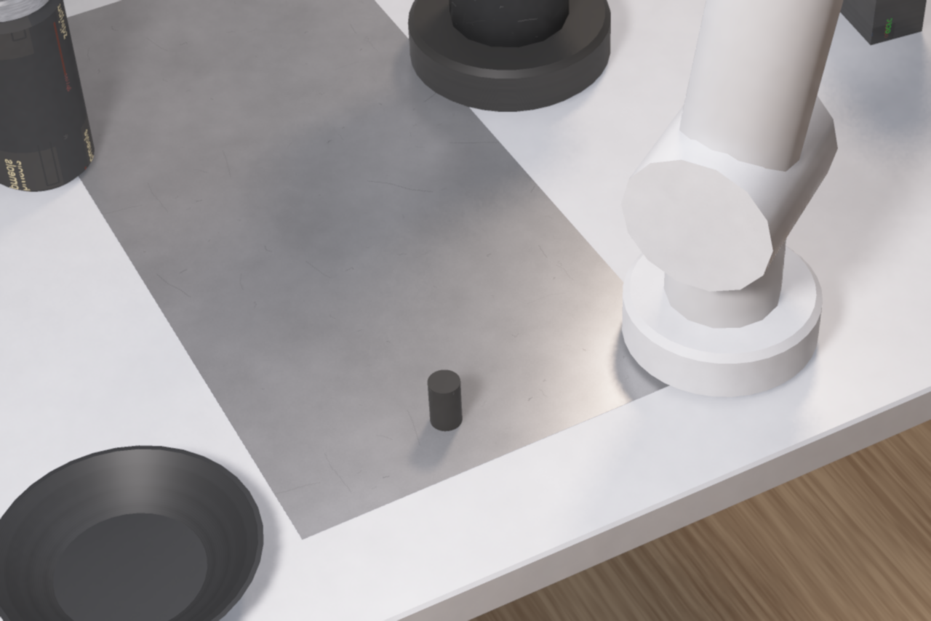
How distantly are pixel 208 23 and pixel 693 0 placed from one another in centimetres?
34.9

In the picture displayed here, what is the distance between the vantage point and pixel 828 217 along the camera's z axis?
1.26m

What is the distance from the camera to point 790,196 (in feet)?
3.50

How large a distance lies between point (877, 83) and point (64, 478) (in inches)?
24.25

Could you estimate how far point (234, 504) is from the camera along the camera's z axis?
1077mm

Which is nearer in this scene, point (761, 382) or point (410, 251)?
point (761, 382)

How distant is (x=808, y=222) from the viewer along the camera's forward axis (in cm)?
125.5

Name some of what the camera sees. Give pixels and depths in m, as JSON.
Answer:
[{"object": "plate", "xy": [129, 539], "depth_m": 1.080}]

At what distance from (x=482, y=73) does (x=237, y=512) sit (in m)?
0.39

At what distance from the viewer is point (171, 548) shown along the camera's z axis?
107.5 cm

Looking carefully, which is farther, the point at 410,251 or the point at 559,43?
the point at 559,43

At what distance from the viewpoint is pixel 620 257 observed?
4.060 feet

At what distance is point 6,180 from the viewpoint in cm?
129.3

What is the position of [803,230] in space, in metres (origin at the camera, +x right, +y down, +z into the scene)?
(0.212, -0.050, 1.249)

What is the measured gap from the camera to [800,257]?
1.18 meters

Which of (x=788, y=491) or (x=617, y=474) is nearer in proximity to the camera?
(x=617, y=474)

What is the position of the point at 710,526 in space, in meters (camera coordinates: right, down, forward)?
(0.236, 0.208, 1.914)

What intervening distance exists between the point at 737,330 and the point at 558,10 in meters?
0.31
